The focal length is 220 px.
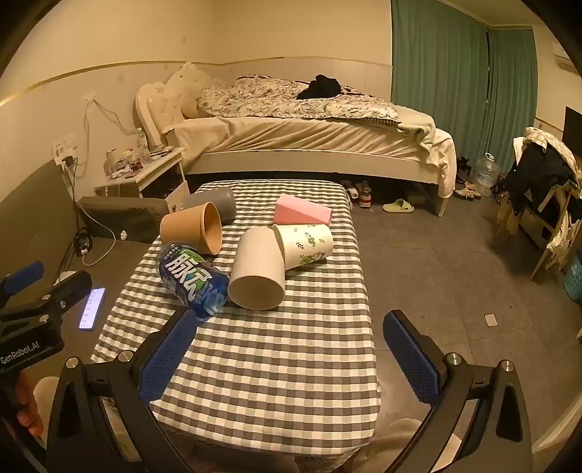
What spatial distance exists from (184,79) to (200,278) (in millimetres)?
2030

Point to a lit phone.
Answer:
(93, 307)

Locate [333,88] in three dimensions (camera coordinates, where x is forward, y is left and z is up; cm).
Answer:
(155.8, -35.9, 132.7)

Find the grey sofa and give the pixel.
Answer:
(47, 226)

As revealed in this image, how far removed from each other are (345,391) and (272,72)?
9.535ft

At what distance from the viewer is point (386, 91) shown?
81.36 inches

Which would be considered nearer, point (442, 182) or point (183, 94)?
point (442, 182)

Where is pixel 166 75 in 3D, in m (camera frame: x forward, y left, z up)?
(1.215, 1.016, 1.375)

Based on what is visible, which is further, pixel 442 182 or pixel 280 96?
pixel 280 96

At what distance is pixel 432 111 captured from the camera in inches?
82.92

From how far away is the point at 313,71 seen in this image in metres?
2.033

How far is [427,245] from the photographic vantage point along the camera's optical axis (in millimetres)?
1152

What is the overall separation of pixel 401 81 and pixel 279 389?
10.121ft

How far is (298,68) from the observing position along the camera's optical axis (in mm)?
2024

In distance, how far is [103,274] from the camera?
0.588 meters

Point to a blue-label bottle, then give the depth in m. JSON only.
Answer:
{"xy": [193, 284], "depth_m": 0.242}

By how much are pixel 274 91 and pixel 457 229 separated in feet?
5.826

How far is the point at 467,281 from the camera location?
92.4 cm

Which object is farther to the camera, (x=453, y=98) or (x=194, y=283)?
(x=453, y=98)

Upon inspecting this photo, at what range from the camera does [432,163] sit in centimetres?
114.3
